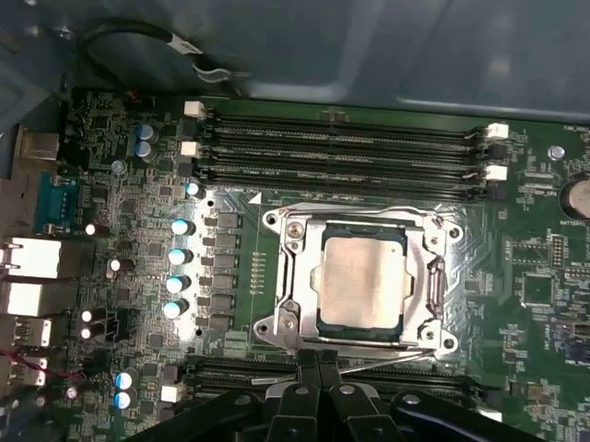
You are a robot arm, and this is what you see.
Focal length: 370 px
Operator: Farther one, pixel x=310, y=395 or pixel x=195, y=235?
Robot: Pixel x=195, y=235.
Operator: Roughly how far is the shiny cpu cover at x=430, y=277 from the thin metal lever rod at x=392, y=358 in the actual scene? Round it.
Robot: 4 cm.
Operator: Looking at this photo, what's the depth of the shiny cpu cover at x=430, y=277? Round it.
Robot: 18 cm.
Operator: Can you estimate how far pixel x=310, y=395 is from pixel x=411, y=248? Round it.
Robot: 10 cm.
